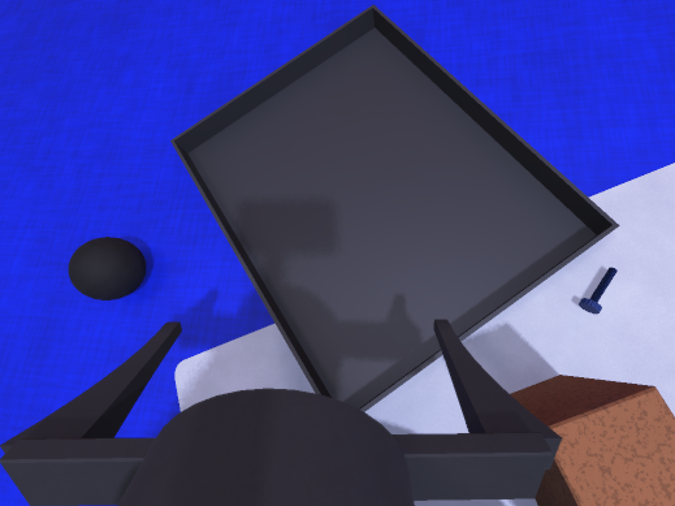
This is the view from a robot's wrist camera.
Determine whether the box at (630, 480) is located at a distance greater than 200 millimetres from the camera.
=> nope
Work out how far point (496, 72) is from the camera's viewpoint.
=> approx. 226 millimetres
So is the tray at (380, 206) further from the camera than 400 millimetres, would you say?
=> nope
